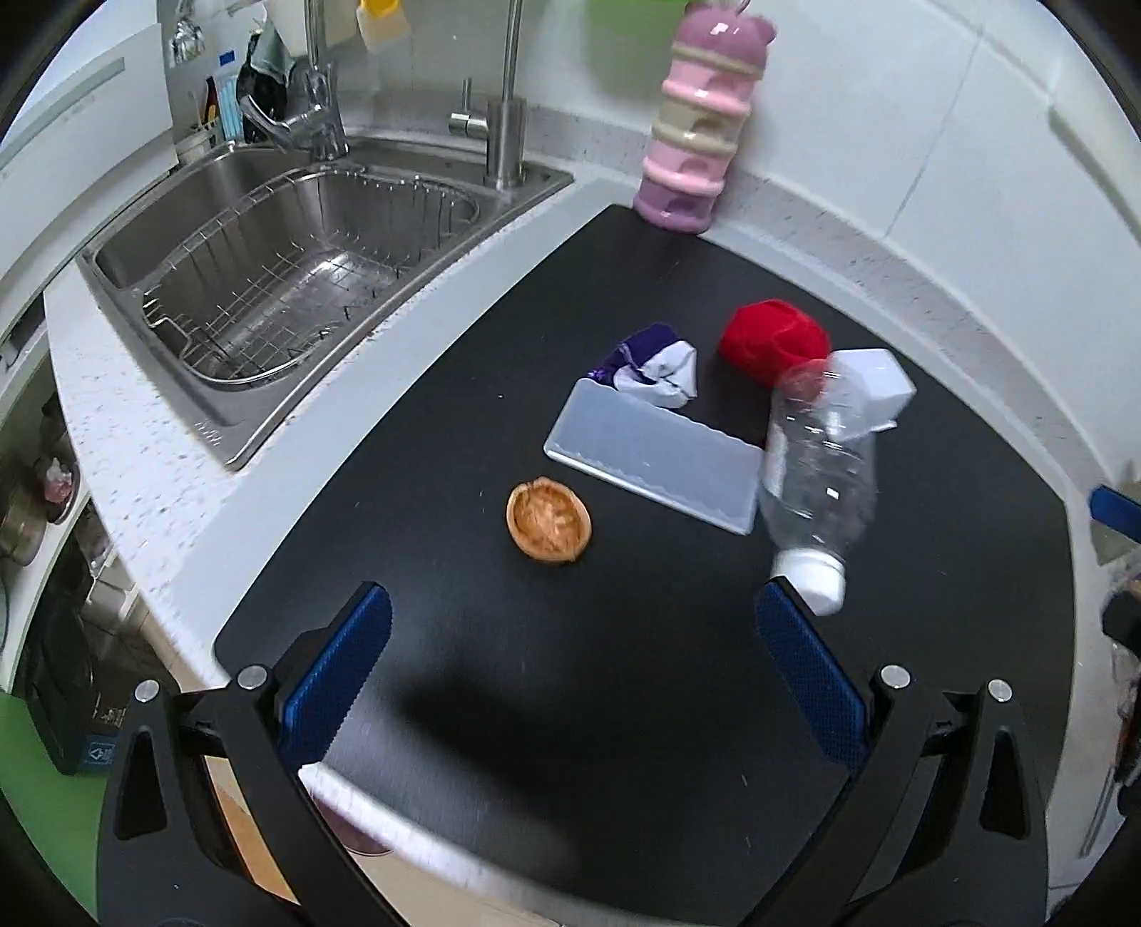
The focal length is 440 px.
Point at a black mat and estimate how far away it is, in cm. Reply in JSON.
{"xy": [541, 721], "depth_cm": 15.4}
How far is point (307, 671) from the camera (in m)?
0.069
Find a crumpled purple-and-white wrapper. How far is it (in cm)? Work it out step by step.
Location: (657, 364)
Edge pixels: (636, 397), (664, 324)
Size in pixels = √((664 - 636)² + (397 - 324)²) = 78 px
True size ≈ 4.1 cm
Depth = focal length · true size / size in pixels = 440 · 4.1 / 78 = 23.1 cm
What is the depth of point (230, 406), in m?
0.213
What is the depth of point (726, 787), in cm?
14.3
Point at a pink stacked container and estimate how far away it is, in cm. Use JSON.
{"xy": [703, 120], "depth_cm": 25.2}
